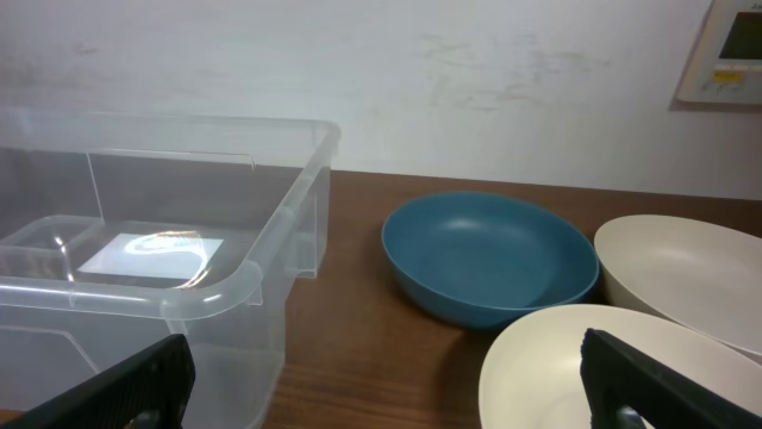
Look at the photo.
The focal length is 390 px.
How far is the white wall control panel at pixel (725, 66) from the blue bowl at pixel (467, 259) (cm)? 42.7 cm
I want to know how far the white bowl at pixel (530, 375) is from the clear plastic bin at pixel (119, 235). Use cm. 44.8 cm
